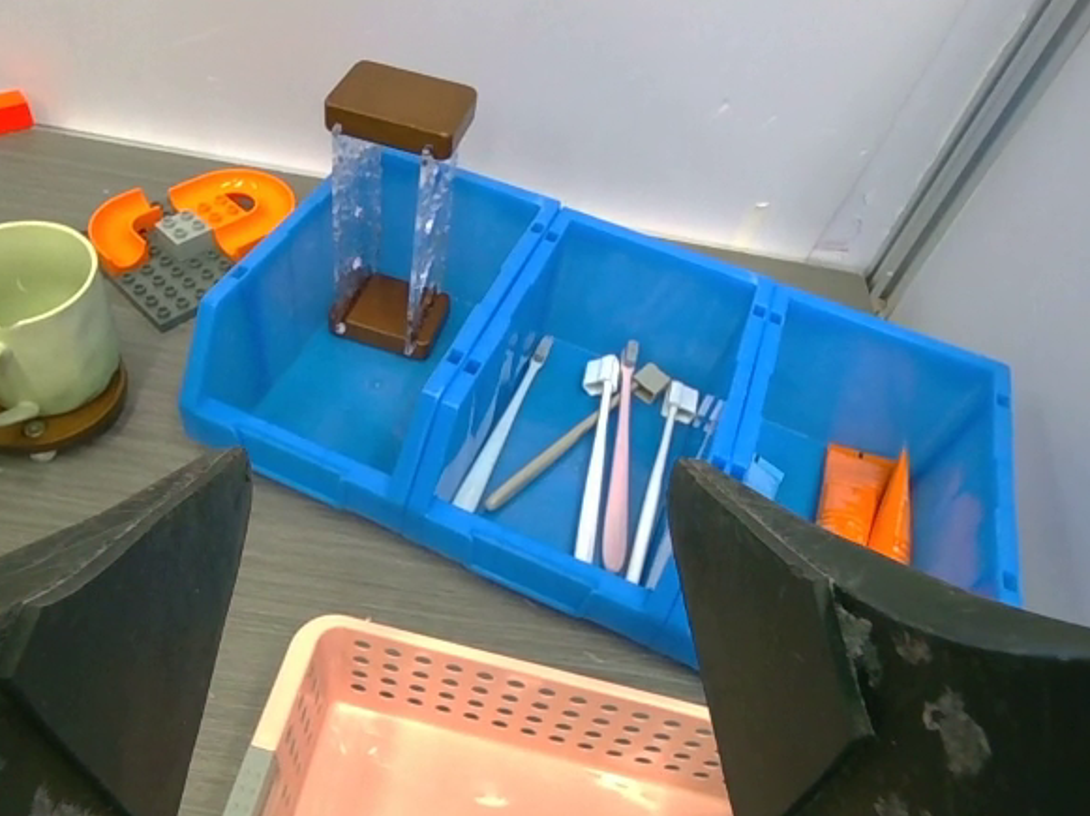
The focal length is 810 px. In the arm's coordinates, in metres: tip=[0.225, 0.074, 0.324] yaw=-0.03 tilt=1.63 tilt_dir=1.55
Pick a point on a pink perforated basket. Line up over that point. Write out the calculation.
Pink perforated basket: pixel (496, 696)
Going straight down, the gripper lands: below the image
Offset right in the image ≈ 0.044 m
Offset up in the image ≈ 0.063 m
Image right, in the arm's axes = (cos(yaw), sin(yaw)) = (cos(-0.03), sin(-0.03)) = (1.000, -0.030)
Image up, in the arm's axes = (-sin(yaw), cos(yaw)) = (0.030, 1.000)
Move = offset right × image right + offset up × image up = 0.044 × (1.000, -0.030) + 0.063 × (0.030, 1.000) = (0.046, 0.062) m
Goal = tip + move = (0.225, 0.074) + (0.046, 0.062) = (0.271, 0.136) m
Length of the move = √(0.046² + 0.062²) = 0.077 m
Lined up to begin with (within 0.02 m)? 0.077 ≥ 0.02, so no
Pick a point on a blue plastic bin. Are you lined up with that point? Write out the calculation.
Blue plastic bin: pixel (306, 464)
Going straight down, the gripper lands: below the image
Offset right in the image ≈ -0.064 m
Offset up in the image ≈ 0.193 m
Image right, in the arm's axes = (cos(yaw), sin(yaw)) = (cos(-0.03), sin(-0.03)) = (1.000, -0.030)
Image up, in the arm's axes = (-sin(yaw), cos(yaw)) = (0.030, 1.000)
Move = offset right × image right + offset up × image up = -0.064 × (1.000, -0.030) + 0.193 × (0.030, 1.000) = (-0.058, 0.195) m
Goal = tip + move = (0.225, 0.074) + (-0.058, 0.195) = (0.167, 0.269) m
Length of the move = √((-0.058)² + 0.195²) = 0.203 m
Lined up (within 0.02 m)? 0.203 ≥ 0.02, so no
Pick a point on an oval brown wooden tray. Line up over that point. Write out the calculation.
Oval brown wooden tray: pixel (72, 428)
Going straight down, the gripper lands: below the image
Offset right in the image ≈ -0.212 m
Offset up in the image ≈ 0.224 m
Image right, in the arm's axes = (cos(yaw), sin(yaw)) = (cos(-0.03), sin(-0.03)) = (1.000, -0.030)
Image up, in the arm's axes = (-sin(yaw), cos(yaw)) = (0.030, 1.000)
Move = offset right × image right + offset up × image up = -0.212 × (1.000, -0.030) + 0.224 × (0.030, 1.000) = (-0.205, 0.230) m
Goal = tip + move = (0.225, 0.074) + (-0.205, 0.230) = (0.020, 0.304) m
Length of the move = √((-0.205)² + 0.230²) = 0.308 m
Lined up to begin with (within 0.02 m)? 0.308 ≥ 0.02, so no
